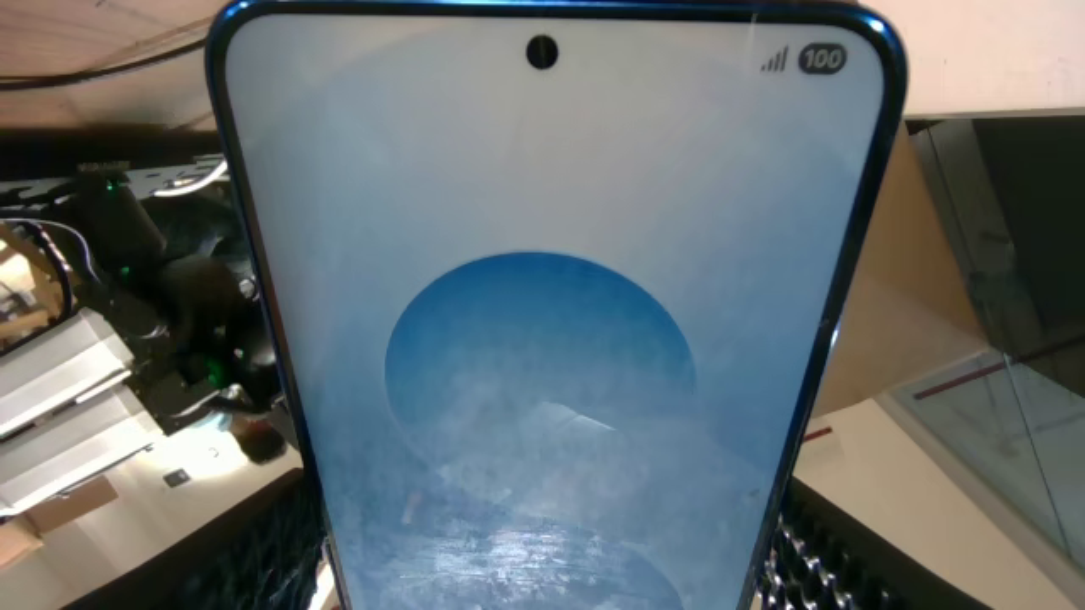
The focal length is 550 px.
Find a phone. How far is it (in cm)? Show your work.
Pixel: (555, 183)
Opposite edges: (265, 305), (841, 305)
Size in pixels = 841 − 265 = 576 px
True size ≈ 8.0 cm
Distance from the camera = focal length × true size / size in pixels = 550 × 8.0 / 576 = 7.6 cm
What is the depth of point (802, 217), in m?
0.070
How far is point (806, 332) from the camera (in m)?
0.076
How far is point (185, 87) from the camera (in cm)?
40.0
